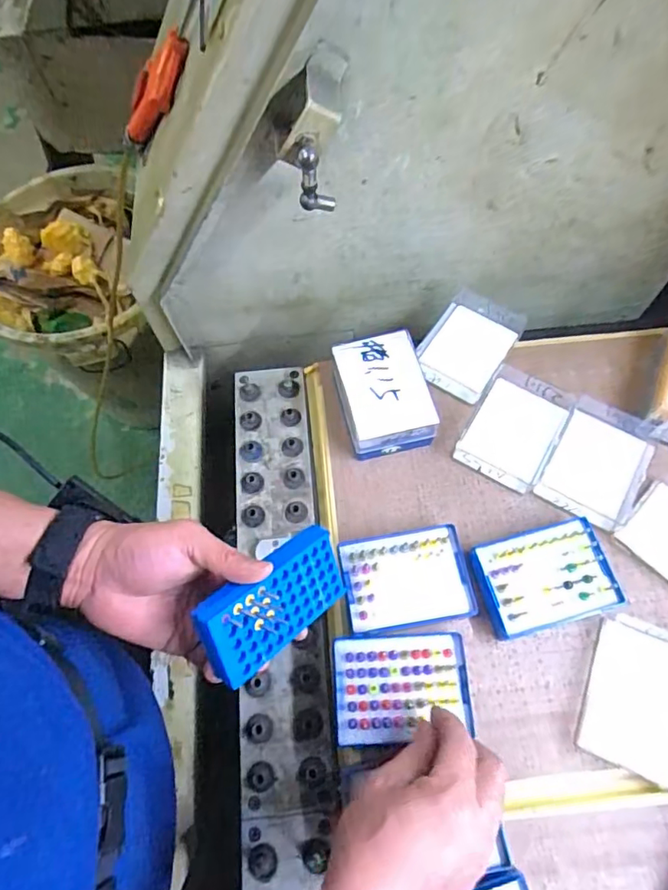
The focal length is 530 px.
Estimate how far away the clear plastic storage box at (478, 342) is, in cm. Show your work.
Endpoints: (494, 303), (439, 389)
True size ≈ 10.7 cm
Size in pixels = √((494 − 439)² + (389 − 303)²) = 102 px
Distance from the camera = focal length × true size / size in pixels = 530 × 10.7 / 102 = 55.6 cm
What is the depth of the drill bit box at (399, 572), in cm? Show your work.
Endpoints: (346, 595), (469, 572)
True size ≈ 10.9 cm
Size in pixels = √((469 − 346)² + (595 − 572)²) = 125 px
Distance from the camera = focal length × true size / size in pixels = 530 × 10.9 / 125 = 46.2 cm
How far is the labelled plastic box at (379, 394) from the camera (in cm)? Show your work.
Endpoints: (371, 337), (400, 452)
True size ≈ 11.7 cm
Size in pixels = √((400 − 371)² + (452 − 337)²) = 119 px
Distance from the camera = focal length × true size / size in pixels = 530 × 11.7 / 119 = 52.1 cm
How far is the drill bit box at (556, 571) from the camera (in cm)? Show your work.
Endpoints: (482, 599), (609, 562)
True size ≈ 11.2 cm
Size in pixels = √((609 − 482)² + (599 − 562)²) = 132 px
Distance from the camera = focal length × true size / size in pixels = 530 × 11.2 / 132 = 45.0 cm
